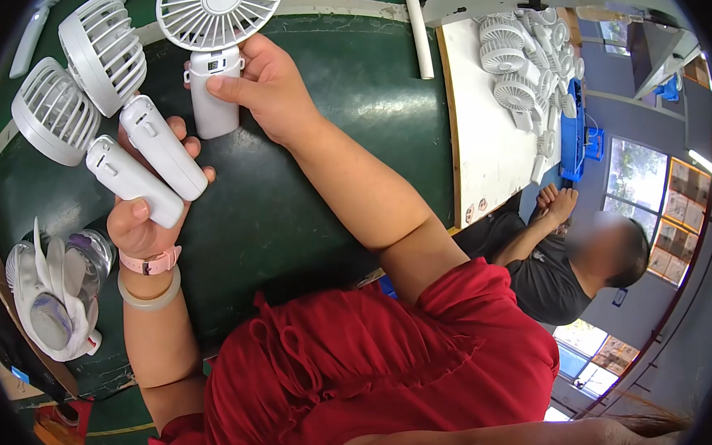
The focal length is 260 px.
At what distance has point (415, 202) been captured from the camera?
314mm

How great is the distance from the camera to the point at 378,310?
0.229 metres

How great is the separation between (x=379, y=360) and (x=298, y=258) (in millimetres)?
183

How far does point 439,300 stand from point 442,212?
27.1 cm

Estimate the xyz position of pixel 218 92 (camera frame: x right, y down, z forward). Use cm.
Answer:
(-10.5, -10.0, 15.6)

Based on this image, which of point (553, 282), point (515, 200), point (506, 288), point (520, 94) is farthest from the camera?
point (515, 200)

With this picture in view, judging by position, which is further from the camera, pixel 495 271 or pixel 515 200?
pixel 515 200

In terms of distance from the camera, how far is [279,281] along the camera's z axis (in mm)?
325

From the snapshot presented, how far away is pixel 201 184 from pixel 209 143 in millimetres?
87

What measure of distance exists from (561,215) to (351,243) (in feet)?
2.190

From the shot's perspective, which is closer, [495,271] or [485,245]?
[495,271]

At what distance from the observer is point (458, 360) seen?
16.6 cm

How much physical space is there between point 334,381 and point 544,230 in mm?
737

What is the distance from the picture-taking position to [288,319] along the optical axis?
22.2 centimetres

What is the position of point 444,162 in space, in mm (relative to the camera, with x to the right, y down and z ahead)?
(155, -106, 419)

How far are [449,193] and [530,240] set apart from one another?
39.8 centimetres

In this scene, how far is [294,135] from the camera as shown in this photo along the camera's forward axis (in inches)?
8.21

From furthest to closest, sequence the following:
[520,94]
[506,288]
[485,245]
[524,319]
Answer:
[485,245] > [520,94] > [506,288] > [524,319]

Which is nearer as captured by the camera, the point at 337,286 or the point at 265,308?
the point at 265,308

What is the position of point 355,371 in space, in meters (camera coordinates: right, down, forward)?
(0.000, 0.121, 0.181)

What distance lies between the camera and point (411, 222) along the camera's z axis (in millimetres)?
309

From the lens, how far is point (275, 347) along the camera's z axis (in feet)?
0.647

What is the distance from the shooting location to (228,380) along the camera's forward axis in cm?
16.9
